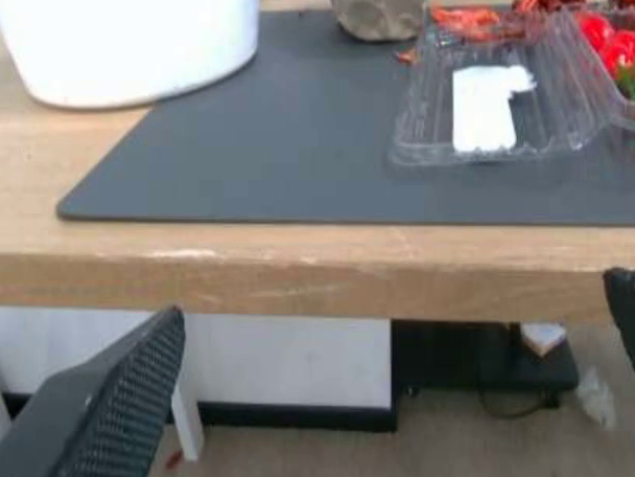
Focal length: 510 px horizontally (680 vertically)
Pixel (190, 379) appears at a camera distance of 114.4 cm.
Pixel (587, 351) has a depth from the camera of 124.8 cm.
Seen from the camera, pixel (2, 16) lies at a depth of 37.2 cm.
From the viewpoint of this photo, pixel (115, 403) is 9.2 cm away.
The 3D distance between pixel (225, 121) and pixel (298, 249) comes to 14.1 cm.
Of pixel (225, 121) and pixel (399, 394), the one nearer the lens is pixel (225, 121).
